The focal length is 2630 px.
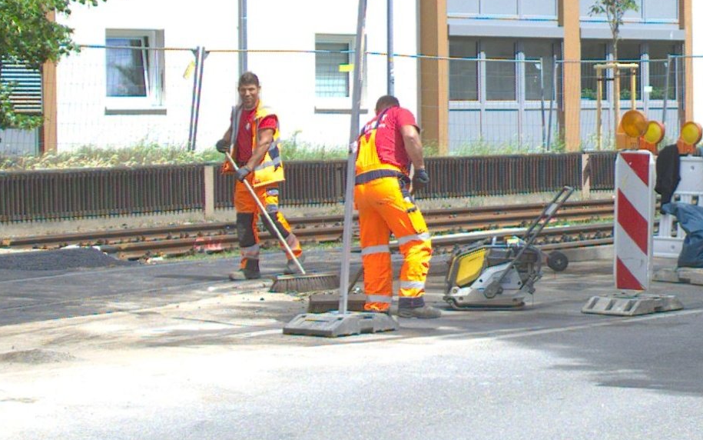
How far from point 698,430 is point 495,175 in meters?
24.4

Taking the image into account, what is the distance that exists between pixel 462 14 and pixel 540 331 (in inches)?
1242

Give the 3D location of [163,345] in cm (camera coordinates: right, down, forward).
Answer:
(-115, 76, 1616)

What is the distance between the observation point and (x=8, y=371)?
14.7 metres

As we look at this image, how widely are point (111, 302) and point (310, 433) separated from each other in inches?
283

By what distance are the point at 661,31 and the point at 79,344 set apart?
37.4 meters

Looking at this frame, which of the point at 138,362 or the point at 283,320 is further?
the point at 283,320

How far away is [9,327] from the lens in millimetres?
17444

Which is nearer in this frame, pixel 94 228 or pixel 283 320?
pixel 283 320

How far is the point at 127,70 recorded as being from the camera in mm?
44284

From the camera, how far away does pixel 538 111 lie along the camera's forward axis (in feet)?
166

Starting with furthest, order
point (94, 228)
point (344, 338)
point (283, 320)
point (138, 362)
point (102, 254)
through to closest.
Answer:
point (94, 228)
point (102, 254)
point (283, 320)
point (344, 338)
point (138, 362)

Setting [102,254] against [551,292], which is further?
[102,254]

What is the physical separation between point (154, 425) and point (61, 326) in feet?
15.4

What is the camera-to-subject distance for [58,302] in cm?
1949

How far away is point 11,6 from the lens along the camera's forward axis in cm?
3094

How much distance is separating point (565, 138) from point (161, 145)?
7500 millimetres

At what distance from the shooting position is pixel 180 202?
32009 millimetres

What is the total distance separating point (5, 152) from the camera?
34.2 meters

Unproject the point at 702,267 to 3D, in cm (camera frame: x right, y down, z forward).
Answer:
(297, 40, 2218)

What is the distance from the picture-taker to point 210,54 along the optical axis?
4548 centimetres

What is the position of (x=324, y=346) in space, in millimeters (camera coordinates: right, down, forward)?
(-166, 782, 16413)

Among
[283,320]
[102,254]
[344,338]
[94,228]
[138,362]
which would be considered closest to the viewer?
[138,362]
